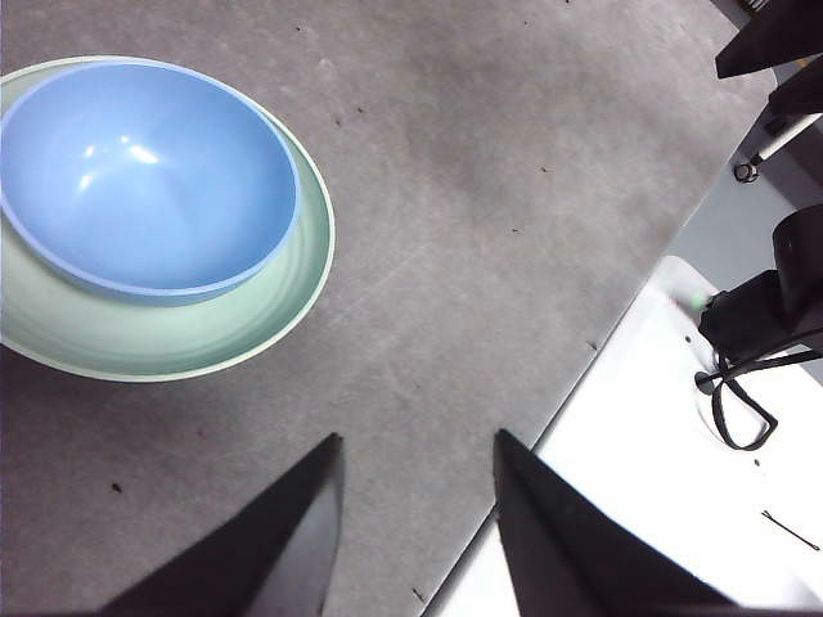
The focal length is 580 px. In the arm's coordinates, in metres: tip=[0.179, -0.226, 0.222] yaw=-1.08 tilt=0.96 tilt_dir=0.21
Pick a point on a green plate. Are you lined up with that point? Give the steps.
Green plate: at (67, 328)
Spot straight below the gripper: (273, 576)
Offset right in the image ≈ -0.106 m
Offset up in the image ≈ 0.086 m
Image right, in the arm's axes = (cos(yaw), sin(yaw)) = (cos(-1.08), sin(-1.08)) = (0.471, -0.882)
Image up, in the arm's axes = (-sin(yaw), cos(yaw)) = (0.882, 0.471)
Move = offset right × image right + offset up × image up = -0.106 × (0.471, -0.882) + 0.086 × (0.882, 0.471) = (0.026, 0.134) m
Target = tip + move = (0.179, -0.226) + (0.026, 0.134) = (0.205, -0.092) m
Length of the move = √(0.026² + 0.134²) = 0.136 m
Lined up (within 0.02 m)? 0.136 ≥ 0.02, so no
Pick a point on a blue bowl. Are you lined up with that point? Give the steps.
Blue bowl: at (149, 180)
Spot straight below the gripper: (273, 576)
Offset right in the image ≈ -0.095 m
Offset up in the image ≈ 0.182 m
Image right, in the arm's axes = (cos(yaw), sin(yaw)) = (cos(-1.08), sin(-1.08)) = (0.471, -0.882)
Image up, in the arm's axes = (-sin(yaw), cos(yaw)) = (0.882, 0.471)
Move = offset right × image right + offset up × image up = -0.095 × (0.471, -0.882) + 0.182 × (0.882, 0.471) = (0.116, 0.170) m
Target = tip + move = (0.179, -0.226) + (0.116, 0.170) = (0.295, -0.056) m
Length of the move = √(0.116² + 0.170²) = 0.206 m
Lined up (within 0.02 m)? 0.206 ≥ 0.02, so no
